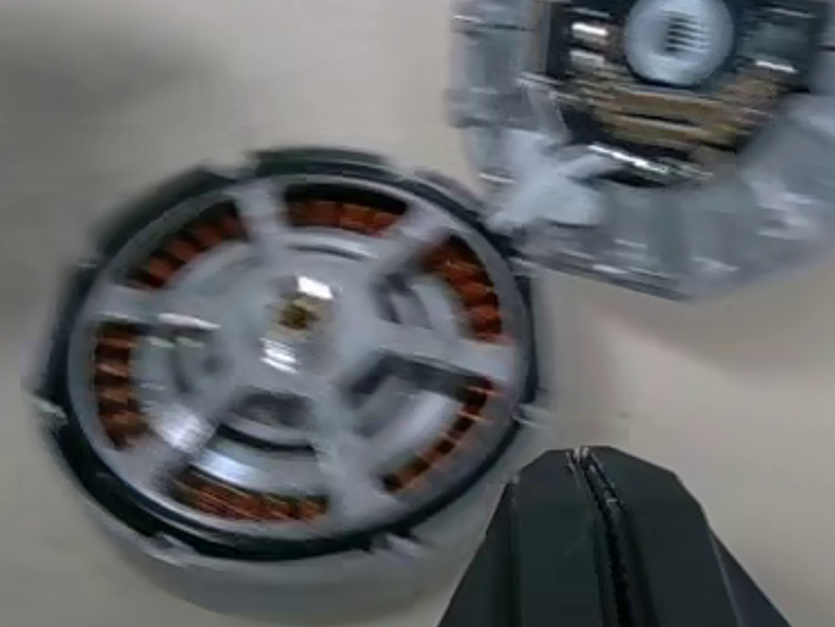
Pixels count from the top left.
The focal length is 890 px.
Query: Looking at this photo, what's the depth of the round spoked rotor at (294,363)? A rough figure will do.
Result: Close to 16 cm.
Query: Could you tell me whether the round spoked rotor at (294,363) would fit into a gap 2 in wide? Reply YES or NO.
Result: NO.
